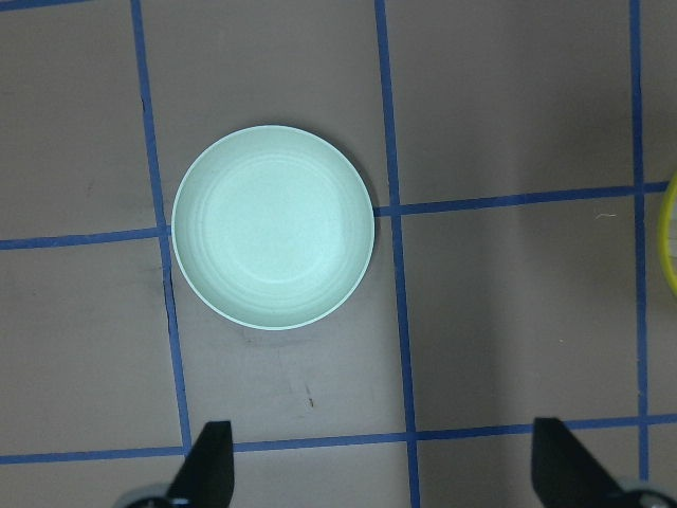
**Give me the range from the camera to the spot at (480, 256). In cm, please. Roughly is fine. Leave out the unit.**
50

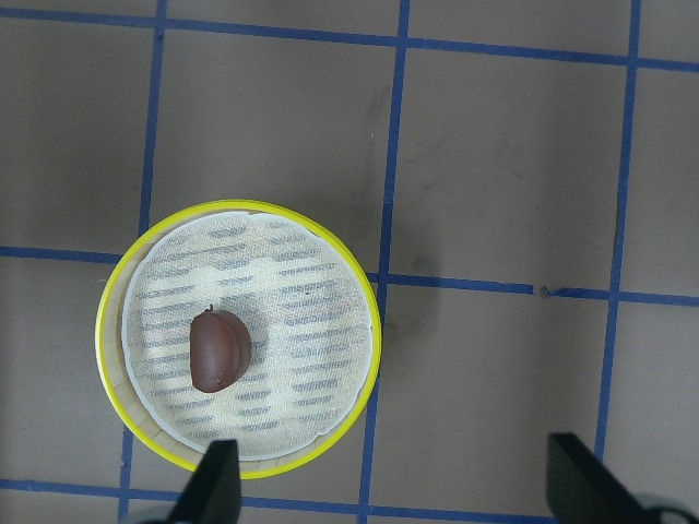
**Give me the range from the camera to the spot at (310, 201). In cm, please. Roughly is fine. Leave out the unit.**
51

